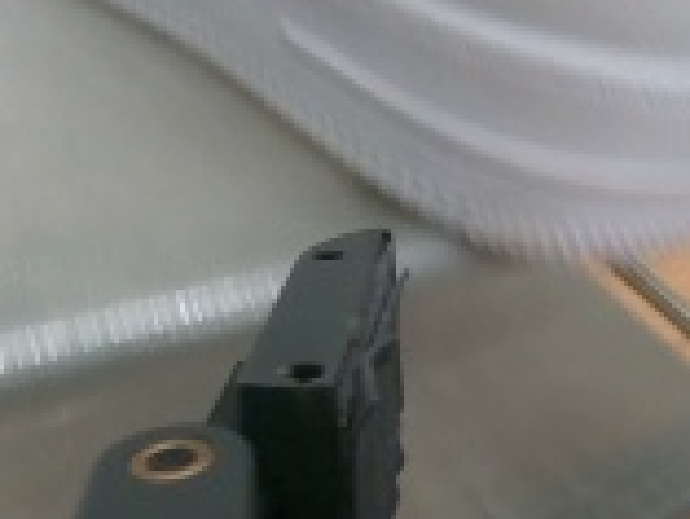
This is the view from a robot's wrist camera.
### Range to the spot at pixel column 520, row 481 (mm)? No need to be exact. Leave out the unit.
392

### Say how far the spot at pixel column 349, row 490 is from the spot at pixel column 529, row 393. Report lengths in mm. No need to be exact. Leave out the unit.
368

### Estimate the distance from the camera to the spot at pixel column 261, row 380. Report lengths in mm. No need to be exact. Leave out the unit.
80

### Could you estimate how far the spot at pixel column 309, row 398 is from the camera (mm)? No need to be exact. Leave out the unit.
79

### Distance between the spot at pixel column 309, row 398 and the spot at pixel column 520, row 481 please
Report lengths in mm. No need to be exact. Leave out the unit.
333

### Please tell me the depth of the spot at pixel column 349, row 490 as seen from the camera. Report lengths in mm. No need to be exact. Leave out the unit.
80

